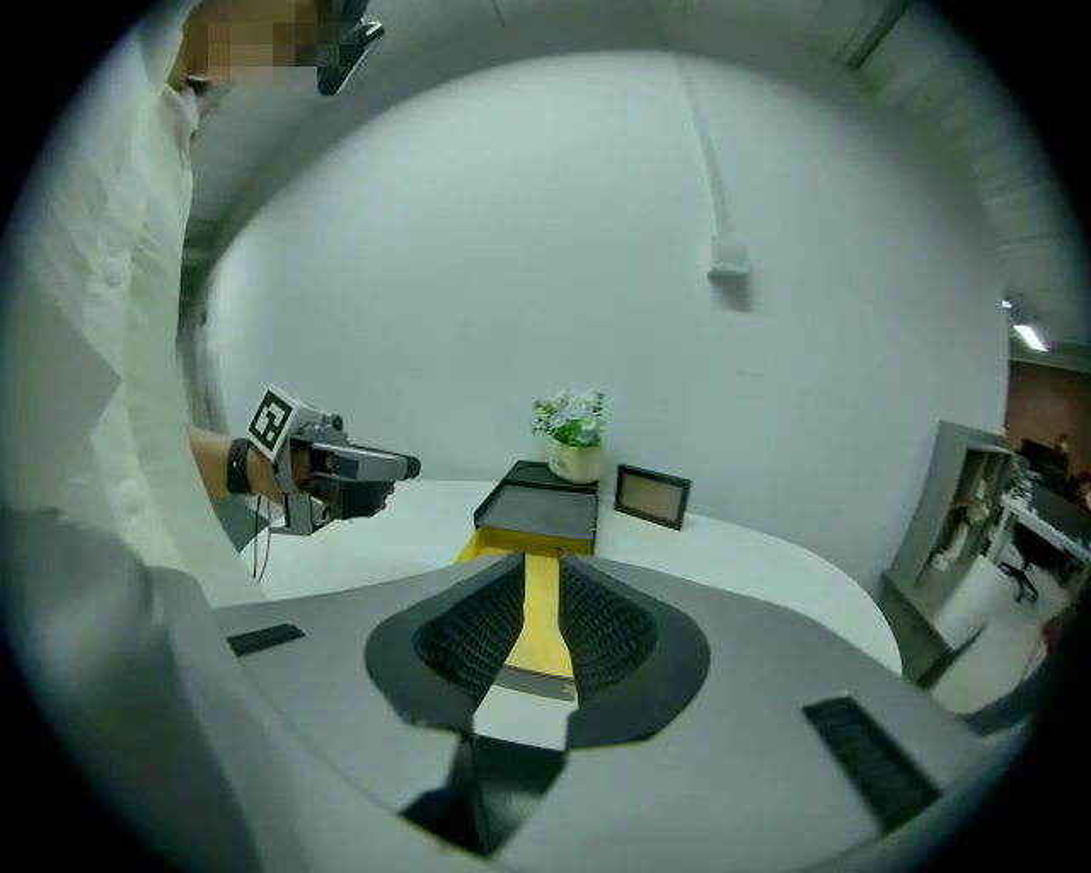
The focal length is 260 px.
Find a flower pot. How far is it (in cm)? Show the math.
Position in the image: (577, 464)
Endpoints: (549, 459), (600, 467)
Span in the image = sqrt((600 - 549)^2 + (467 - 459)^2) = 52 px
Actual span ≈ 10.8 cm
Distance = focal length * actual span / span in the image = 260 * 10.8 / 52 = 54.0 cm
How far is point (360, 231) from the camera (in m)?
0.629
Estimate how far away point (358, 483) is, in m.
0.248
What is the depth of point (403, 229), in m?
0.602
